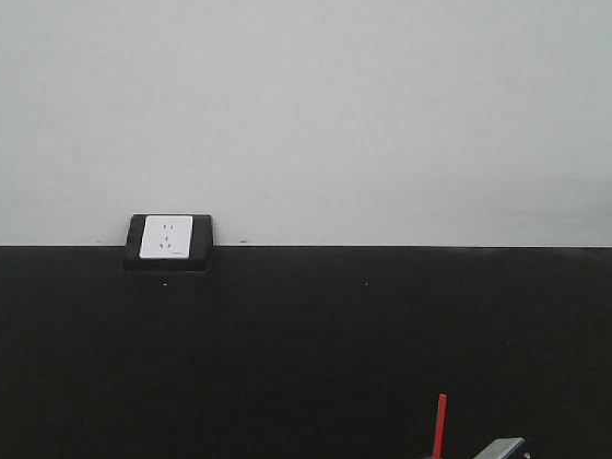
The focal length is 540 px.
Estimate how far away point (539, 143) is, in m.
0.967
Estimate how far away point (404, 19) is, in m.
0.876
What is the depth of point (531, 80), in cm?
92.2
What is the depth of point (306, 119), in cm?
94.3
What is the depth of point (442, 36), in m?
0.888
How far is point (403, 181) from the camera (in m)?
0.992
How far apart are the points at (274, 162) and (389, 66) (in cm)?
26.2
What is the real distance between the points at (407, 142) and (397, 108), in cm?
6.5
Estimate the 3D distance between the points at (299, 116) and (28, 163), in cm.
50.3
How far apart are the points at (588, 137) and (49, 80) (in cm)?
94.5
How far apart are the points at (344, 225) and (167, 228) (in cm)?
33.1
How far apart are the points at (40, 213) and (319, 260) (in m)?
0.537
